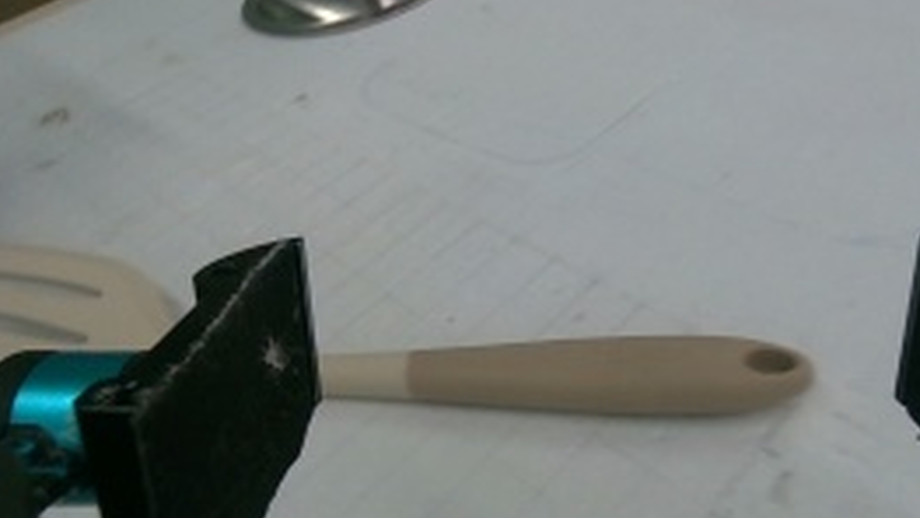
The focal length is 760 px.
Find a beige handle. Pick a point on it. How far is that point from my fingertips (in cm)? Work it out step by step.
Where the fingertips would meet: pixel (587, 295), depth: about 11.2 cm
Beige handle: pixel (624, 376), depth: about 21.2 cm
Ahead = object depth - fingertip depth = 21.2 - 11.2 = 10.0 cm
Right of the fingertips: about 1.8 cm
Down from the fingertips: about 2.8 cm
Distance = sqrt(ahead^2 + right^2 + down^2) = sqrt(10.0^2 + 1.8^2 + 2.8^2) = 10.5 cm
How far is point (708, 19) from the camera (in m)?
0.39
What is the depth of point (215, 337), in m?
0.07
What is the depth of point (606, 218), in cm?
28.4
